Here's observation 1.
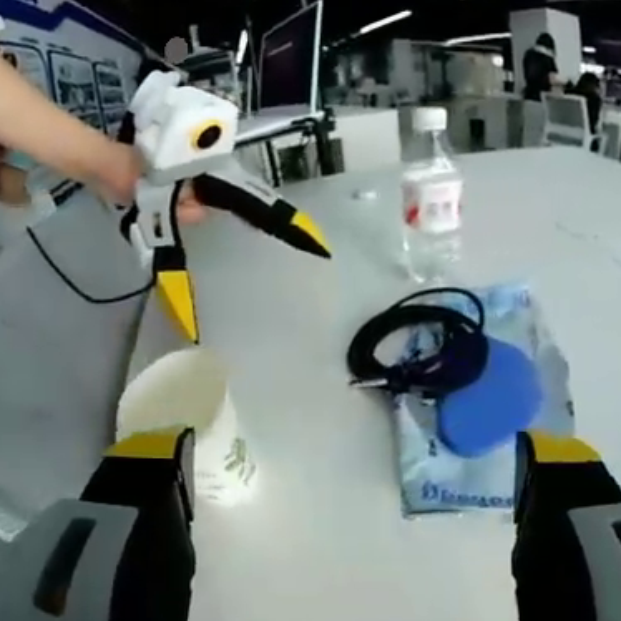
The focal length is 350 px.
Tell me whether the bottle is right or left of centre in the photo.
Right.
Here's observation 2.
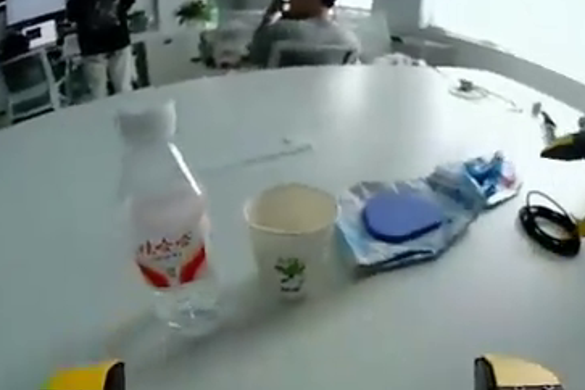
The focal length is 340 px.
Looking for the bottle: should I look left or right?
Left.
